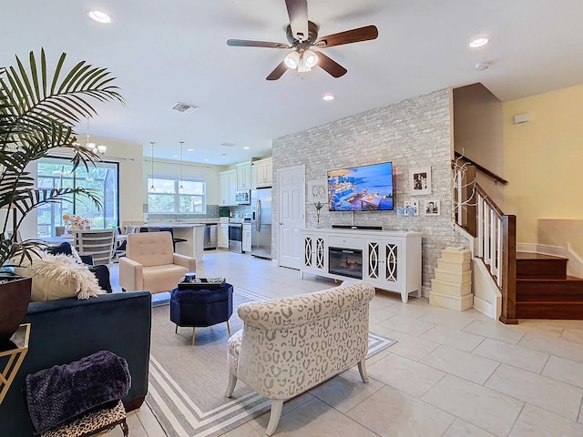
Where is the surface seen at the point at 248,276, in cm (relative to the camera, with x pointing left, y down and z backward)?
(81, 108, -566)

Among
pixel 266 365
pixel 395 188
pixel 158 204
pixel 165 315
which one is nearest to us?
pixel 266 365

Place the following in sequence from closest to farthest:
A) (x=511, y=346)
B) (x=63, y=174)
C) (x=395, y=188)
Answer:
(x=511, y=346), (x=395, y=188), (x=63, y=174)

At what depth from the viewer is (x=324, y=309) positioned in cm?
173

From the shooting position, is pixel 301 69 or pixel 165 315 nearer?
pixel 301 69

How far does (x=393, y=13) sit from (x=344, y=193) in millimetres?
2986

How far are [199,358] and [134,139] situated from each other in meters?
5.81

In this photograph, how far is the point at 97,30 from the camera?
9.02 ft

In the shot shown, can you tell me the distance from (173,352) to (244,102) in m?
3.46

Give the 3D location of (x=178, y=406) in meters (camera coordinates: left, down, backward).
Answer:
(0.71, 1.18, -1.91)

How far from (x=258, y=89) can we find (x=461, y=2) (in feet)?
8.01

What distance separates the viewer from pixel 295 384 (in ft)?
5.59

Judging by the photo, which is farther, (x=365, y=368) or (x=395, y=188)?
(x=395, y=188)

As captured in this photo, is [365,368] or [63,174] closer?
[365,368]

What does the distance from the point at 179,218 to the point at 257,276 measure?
5.03 metres

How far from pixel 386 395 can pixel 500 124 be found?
15.5ft

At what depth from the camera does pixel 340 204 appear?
527 centimetres

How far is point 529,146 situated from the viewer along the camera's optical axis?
453 cm

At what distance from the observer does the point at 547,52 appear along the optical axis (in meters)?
3.14

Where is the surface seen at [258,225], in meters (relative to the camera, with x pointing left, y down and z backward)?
(0.87, 0.18, -7.99)

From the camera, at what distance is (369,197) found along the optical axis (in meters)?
4.86

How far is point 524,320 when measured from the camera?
3350 millimetres

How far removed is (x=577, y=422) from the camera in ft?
5.72
